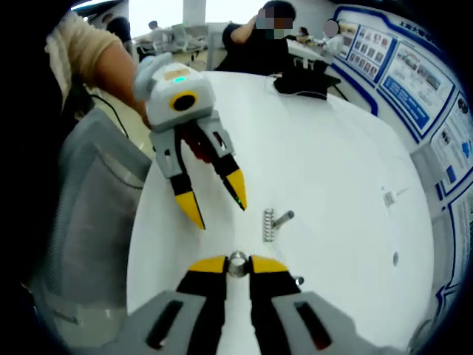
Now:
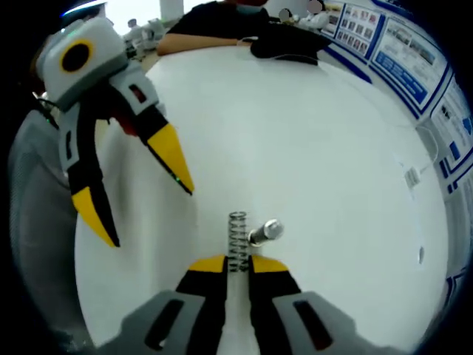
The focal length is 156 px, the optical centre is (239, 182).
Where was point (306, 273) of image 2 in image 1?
[302, 253]
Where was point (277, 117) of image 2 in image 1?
[292, 153]
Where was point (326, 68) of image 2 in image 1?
[334, 102]
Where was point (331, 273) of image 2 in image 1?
[318, 256]
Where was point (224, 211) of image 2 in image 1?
[258, 211]
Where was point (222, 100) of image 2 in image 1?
[255, 134]
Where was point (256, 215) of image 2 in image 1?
[276, 215]
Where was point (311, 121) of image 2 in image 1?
[315, 157]
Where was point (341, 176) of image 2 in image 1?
[329, 197]
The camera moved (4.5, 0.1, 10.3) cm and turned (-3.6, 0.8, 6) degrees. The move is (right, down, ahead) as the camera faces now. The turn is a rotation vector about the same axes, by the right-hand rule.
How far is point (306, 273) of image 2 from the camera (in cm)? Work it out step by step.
Same point in image 1: (302, 253)
Lens distortion: too large to triangulate
Depth: about 12.0 cm
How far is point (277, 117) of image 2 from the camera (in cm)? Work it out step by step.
Same point in image 1: (292, 153)
Lens distortion: too large to triangulate
Depth: about 20.6 cm
